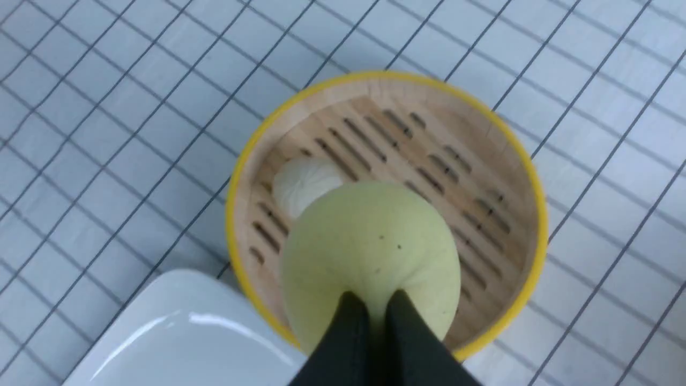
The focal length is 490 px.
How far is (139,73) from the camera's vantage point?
0.47 m

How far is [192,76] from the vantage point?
458 mm

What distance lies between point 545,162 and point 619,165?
57mm

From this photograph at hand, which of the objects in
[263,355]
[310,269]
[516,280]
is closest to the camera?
[310,269]

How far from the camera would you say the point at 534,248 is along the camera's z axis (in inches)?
13.04

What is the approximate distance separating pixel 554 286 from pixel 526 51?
20.5 centimetres

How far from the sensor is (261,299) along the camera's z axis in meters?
0.34

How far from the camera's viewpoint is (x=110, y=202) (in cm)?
43.6

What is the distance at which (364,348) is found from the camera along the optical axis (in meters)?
0.09

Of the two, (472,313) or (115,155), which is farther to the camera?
(115,155)

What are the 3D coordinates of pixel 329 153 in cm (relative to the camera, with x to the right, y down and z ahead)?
(-1.9, -4.0, 39.7)

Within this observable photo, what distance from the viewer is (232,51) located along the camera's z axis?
18.11 inches

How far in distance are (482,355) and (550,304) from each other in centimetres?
6.6

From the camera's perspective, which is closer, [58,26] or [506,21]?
[506,21]

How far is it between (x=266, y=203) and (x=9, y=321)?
25.4 centimetres

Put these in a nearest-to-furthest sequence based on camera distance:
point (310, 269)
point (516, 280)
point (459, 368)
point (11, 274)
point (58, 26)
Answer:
point (459, 368) → point (310, 269) → point (516, 280) → point (11, 274) → point (58, 26)

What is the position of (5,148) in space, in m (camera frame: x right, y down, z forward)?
(-0.331, -0.051, 0.463)

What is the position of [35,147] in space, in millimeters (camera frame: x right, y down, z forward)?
(-298, -51, 458)

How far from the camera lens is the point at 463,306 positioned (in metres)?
0.35

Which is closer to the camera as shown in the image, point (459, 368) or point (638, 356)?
point (459, 368)

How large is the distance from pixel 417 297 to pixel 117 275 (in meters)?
0.38

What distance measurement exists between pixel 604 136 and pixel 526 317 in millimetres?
164

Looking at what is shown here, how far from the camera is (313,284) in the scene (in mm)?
119
